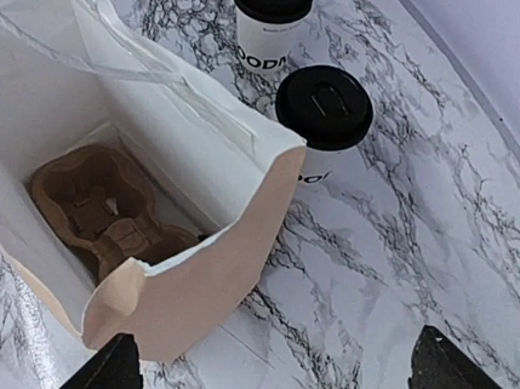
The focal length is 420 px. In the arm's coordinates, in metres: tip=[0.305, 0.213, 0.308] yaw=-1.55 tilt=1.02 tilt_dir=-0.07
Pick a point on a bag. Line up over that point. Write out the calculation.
Bag: pixel (33, 73)
Spot straight below the gripper: (227, 373)
Gap right in the picture ≈ -0.162 m
Gap up in the picture ≈ 0.188 m
Picture right, in the arm's axes = (cos(yaw), sin(yaw)) = (cos(-1.55), sin(-1.55)) = (0.021, -1.000)
Picture up, in the arm's axes = (-sin(yaw), cos(yaw)) = (1.000, 0.021)
Move = gap right · picture right + gap up · picture up = -0.162 · (0.021, -1.000) + 0.188 · (1.000, 0.021) = (0.185, 0.166) m
Target = tip + move = (0.305, 0.213) + (0.185, 0.166) = (0.490, 0.379) m
Length of the move = √(0.185² + 0.166²) = 0.249 m
Lined up already (within 0.02 m)? 0.249 ≥ 0.02, so no
